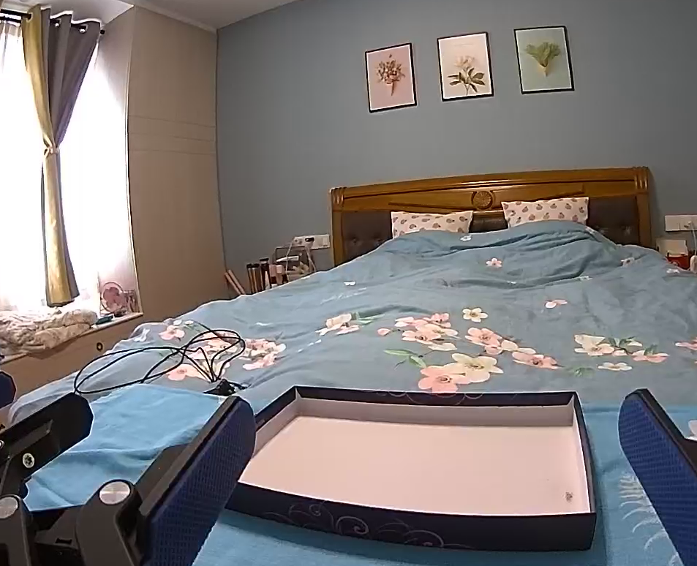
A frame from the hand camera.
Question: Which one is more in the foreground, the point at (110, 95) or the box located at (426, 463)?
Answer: box located at (426, 463)

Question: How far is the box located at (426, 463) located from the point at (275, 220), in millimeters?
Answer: 2708

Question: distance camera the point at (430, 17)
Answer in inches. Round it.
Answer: 90

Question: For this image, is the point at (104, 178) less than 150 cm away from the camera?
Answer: no

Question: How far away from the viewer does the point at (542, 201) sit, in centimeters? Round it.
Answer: 202

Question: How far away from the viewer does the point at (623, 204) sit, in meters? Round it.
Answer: 1.93

